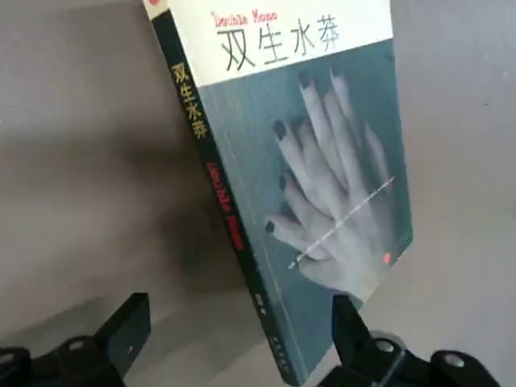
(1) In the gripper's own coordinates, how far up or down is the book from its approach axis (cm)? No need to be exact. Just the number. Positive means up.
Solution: 11
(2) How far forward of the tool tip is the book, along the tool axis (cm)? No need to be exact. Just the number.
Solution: 1
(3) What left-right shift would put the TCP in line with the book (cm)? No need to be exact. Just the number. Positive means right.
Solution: 2
